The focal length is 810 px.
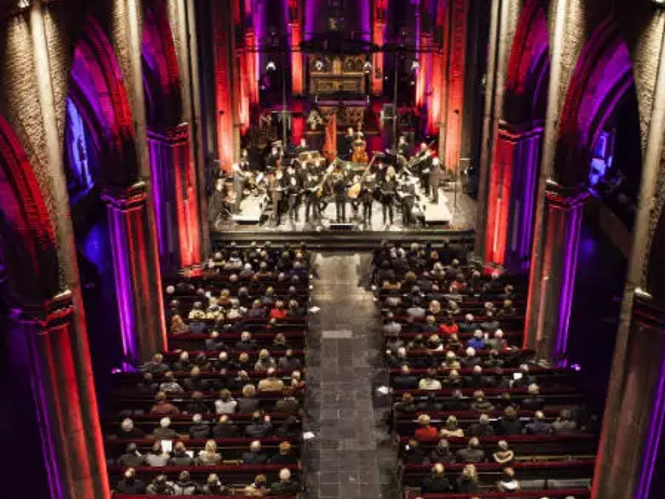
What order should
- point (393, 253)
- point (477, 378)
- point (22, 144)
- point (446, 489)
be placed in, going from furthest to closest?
point (393, 253) → point (477, 378) → point (446, 489) → point (22, 144)

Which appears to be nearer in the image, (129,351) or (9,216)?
(9,216)

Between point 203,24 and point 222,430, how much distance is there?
16.3 meters

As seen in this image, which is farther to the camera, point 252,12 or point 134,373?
point 252,12

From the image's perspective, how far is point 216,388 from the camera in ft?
53.2

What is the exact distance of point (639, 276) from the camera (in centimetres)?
1203

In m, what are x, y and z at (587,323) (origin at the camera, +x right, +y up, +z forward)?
(6.33, -1.84, 20.05)

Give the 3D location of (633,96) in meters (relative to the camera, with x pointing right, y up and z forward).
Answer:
(10.15, 5.14, 27.67)

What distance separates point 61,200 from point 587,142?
9958 millimetres

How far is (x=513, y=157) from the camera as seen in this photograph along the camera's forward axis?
20.9m

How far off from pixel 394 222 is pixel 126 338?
1027 centimetres

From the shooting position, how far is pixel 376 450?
49.1 ft

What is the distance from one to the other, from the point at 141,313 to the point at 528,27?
35.4ft

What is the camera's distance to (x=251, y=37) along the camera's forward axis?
33843 millimetres

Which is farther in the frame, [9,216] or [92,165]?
[92,165]

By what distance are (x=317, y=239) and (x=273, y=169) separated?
361 cm

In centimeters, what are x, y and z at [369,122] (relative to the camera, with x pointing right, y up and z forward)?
(157, 537, 3481)

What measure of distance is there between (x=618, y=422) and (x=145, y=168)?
34.7 feet

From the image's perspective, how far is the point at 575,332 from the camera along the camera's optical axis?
64.4ft

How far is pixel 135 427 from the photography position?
15.1 metres

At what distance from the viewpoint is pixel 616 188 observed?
26.4m

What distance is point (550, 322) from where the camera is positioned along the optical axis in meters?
17.5

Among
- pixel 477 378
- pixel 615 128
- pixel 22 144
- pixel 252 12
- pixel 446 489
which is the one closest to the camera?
pixel 22 144
